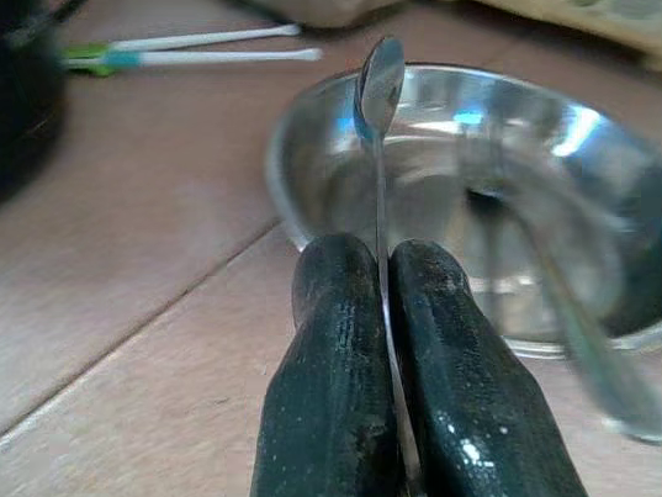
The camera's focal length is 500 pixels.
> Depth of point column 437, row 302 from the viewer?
7.3cm
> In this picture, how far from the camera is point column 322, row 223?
19.4cm
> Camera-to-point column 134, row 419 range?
14.2cm
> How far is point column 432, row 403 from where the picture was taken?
6.1cm
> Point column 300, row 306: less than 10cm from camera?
yes
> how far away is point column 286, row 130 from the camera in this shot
19.8cm
